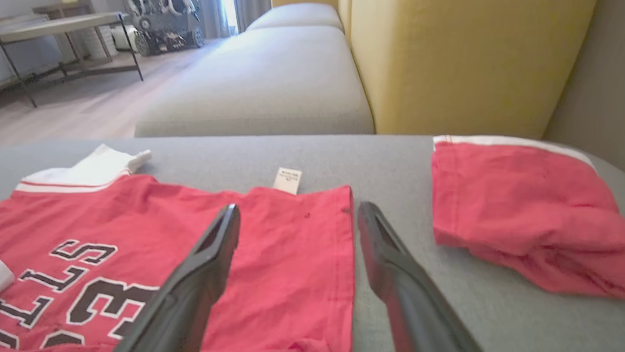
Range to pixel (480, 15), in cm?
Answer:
47cm
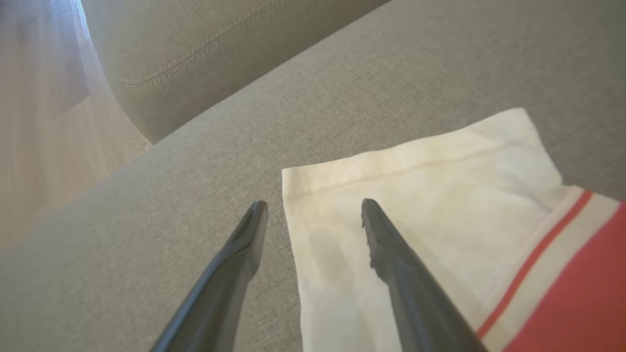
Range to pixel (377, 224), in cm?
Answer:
9cm
